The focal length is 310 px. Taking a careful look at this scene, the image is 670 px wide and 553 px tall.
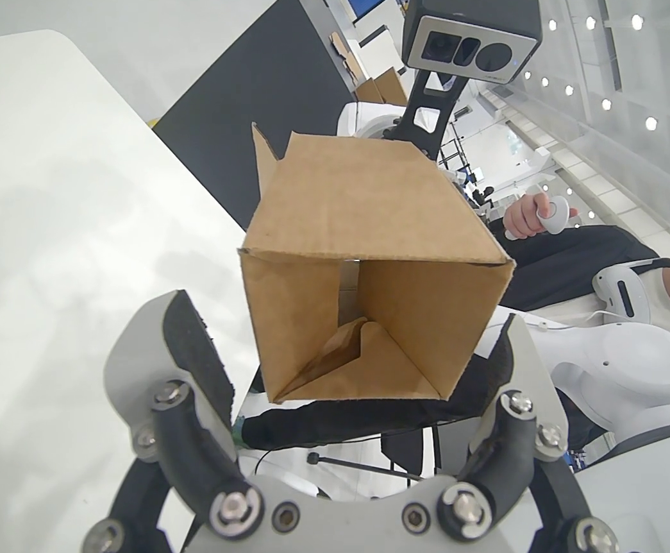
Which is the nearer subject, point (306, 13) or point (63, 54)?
point (63, 54)

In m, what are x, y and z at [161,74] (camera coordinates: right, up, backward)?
(-0.852, 0.987, -1.567)

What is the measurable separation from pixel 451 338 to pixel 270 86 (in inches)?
40.56

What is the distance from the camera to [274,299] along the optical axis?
101mm

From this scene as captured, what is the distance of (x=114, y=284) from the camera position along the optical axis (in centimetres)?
41.7

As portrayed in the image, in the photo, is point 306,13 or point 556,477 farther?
point 306,13

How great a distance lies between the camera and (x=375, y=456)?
1.86 meters

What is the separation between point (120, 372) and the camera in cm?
7.7

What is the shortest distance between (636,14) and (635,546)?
585.6cm

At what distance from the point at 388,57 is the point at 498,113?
5323 millimetres

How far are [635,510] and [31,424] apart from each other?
22.18 inches

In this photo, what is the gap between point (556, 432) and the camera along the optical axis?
0.237 feet

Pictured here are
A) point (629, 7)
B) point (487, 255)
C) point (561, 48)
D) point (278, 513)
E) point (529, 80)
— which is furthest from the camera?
point (529, 80)

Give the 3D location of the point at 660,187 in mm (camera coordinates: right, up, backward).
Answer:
(4568, 1298, -3870)

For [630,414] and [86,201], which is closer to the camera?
[630,414]

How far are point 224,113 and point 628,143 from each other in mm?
6170

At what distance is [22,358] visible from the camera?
31.2cm

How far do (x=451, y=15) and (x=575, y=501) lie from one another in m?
0.19

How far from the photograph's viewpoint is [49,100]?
43.0 cm

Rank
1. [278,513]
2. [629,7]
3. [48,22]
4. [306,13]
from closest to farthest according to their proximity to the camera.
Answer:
[278,513], [306,13], [48,22], [629,7]

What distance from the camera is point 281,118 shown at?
97.7 cm

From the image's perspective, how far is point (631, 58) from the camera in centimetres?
372.4

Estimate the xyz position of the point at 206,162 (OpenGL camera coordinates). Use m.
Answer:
(-0.448, 0.395, -1.114)
